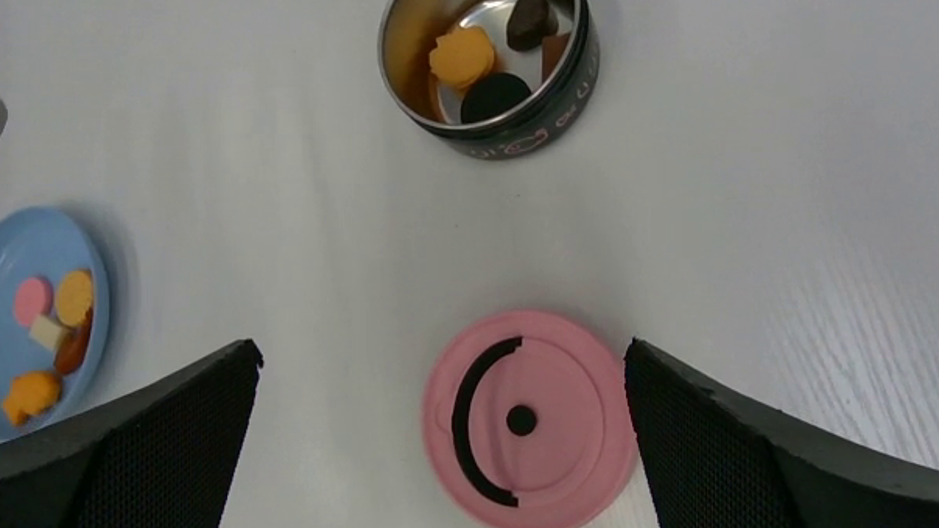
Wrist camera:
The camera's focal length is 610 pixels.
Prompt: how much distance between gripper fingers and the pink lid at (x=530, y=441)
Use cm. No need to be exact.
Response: 20

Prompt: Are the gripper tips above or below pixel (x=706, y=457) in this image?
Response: above

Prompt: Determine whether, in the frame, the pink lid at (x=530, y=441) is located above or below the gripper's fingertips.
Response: below

